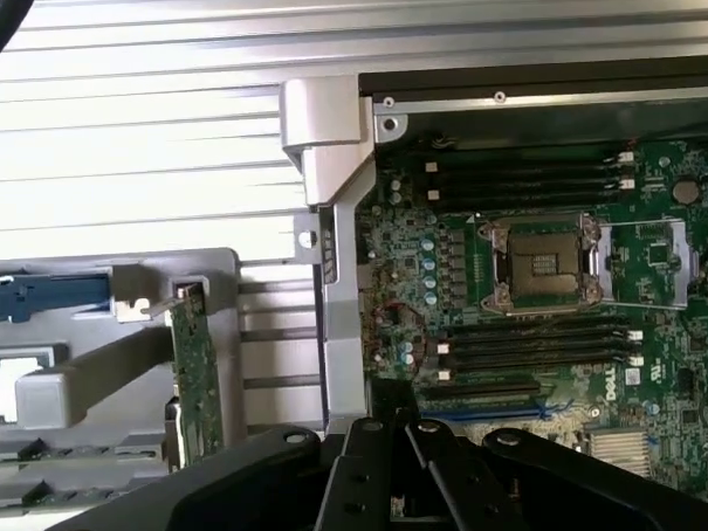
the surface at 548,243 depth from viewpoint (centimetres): 35.8
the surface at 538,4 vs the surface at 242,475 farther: surface at 538,4
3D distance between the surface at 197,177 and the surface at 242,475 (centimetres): 32.6
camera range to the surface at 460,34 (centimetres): 37.3
